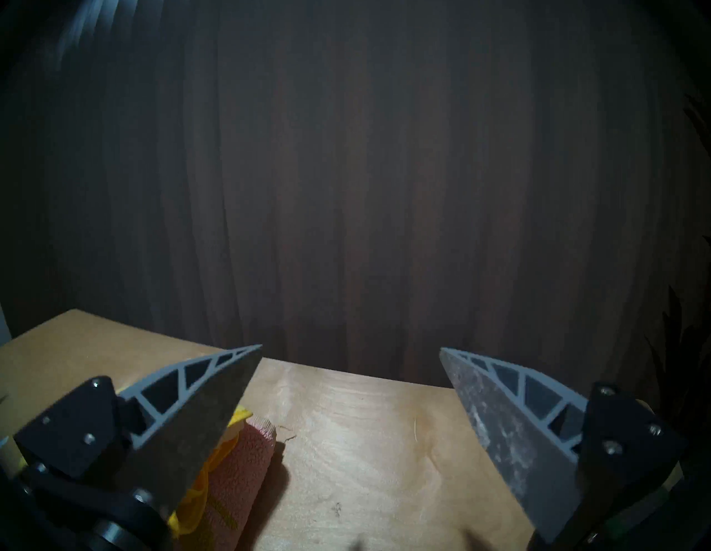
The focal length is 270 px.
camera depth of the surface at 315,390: 14 inches.
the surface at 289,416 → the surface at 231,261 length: 34 inches.
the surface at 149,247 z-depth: 45 inches.
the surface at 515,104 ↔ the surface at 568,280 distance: 21 inches.
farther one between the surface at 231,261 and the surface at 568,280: The surface at 231,261.
